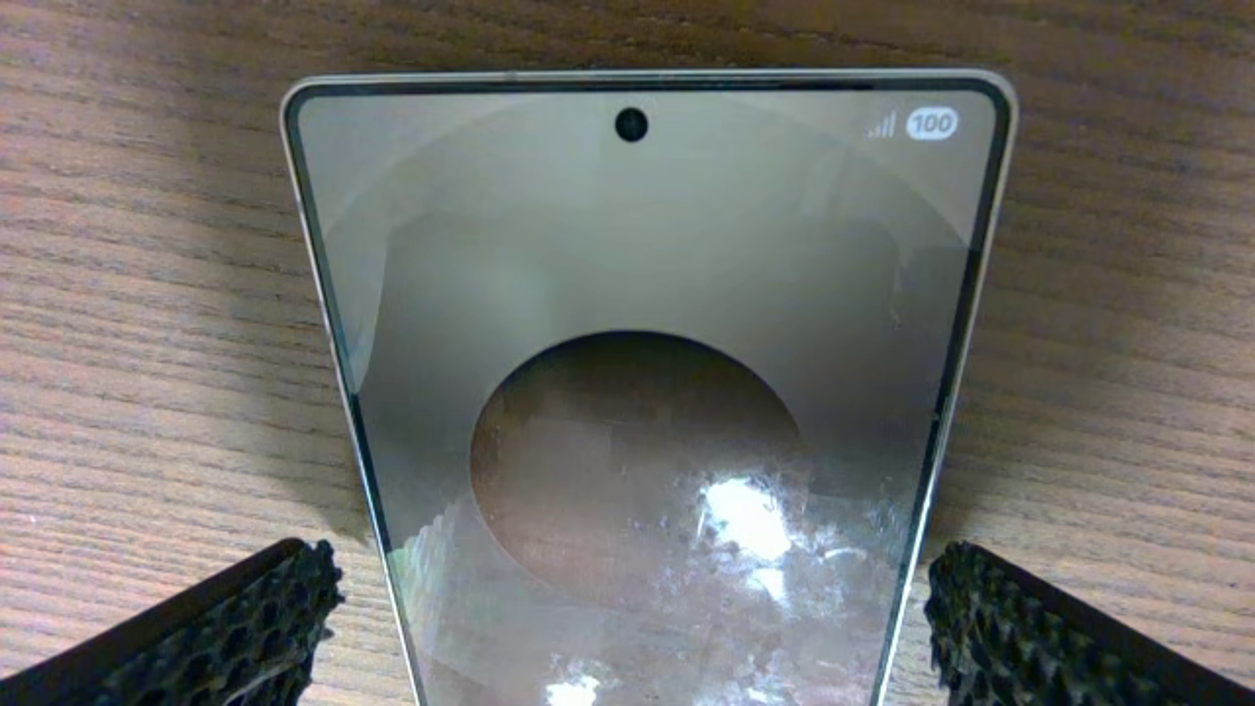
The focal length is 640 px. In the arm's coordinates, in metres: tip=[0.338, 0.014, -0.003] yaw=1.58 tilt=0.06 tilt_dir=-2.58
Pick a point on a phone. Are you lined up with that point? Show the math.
Phone: pixel (648, 261)
Spot straight below the gripper: (627, 579)
Gap right in the image ≈ 0.002 m
Gap up in the image ≈ 0.050 m
Image right, in the arm's axes = (cos(yaw), sin(yaw)) = (cos(1.58), sin(1.58)) = (-0.009, 1.000)
Image up, in the arm's axes = (-sin(yaw), cos(yaw)) = (-1.000, -0.009)
Move = gap right * image right + gap up * image up = 0.002 * (-0.009, 1.000) + 0.050 * (-1.000, -0.009) = (-0.050, 0.002) m
Goal = tip + move = (0.338, 0.014) + (-0.050, 0.002) = (0.288, 0.016) m
Length of the move = sqrt((-0.050)^2 + 0.002^2) = 0.050 m
Lined up (within 0.02 m)? 0.050 >= 0.02, so no
